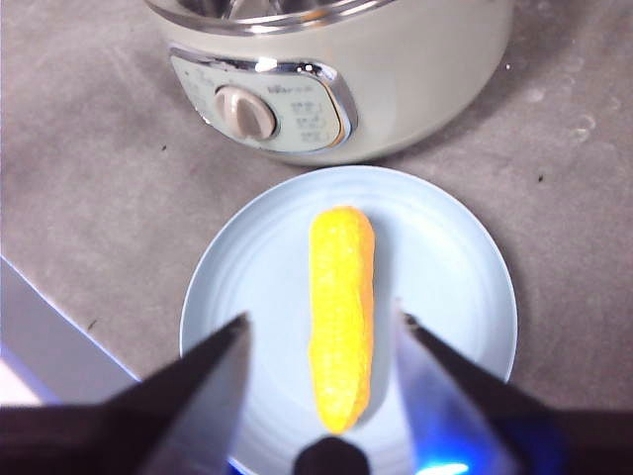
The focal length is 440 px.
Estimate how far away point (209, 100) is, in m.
0.287
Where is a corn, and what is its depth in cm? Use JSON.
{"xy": [341, 233], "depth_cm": 26.2}
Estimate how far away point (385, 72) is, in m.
0.248
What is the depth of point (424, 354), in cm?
10.2
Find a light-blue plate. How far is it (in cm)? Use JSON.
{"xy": [438, 262], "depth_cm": 28.3}
